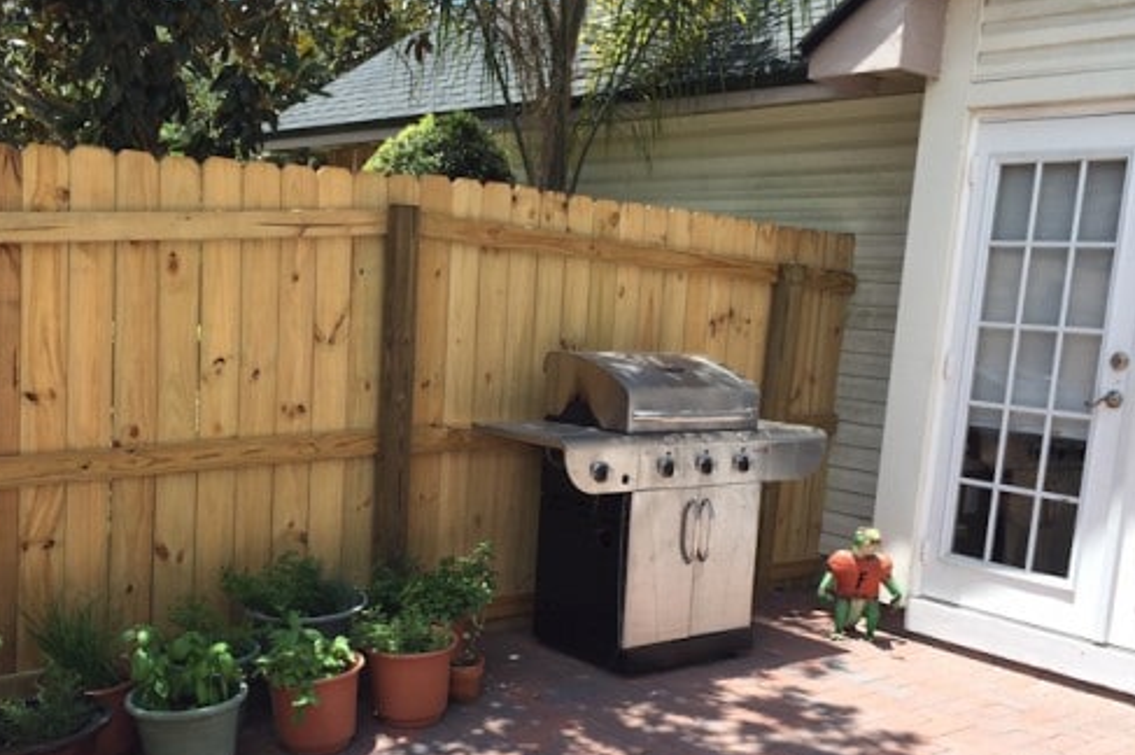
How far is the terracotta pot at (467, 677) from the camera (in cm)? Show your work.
Edges: (467, 661), (467, 703)
Real size ≈ 17.7 cm
Apparent size = 703 − 661 = 42 px
Focal length ≈ 1170 px
Depth = focal length × real size / apparent size = 1170 × 17.7 / 42 = 493.1 cm
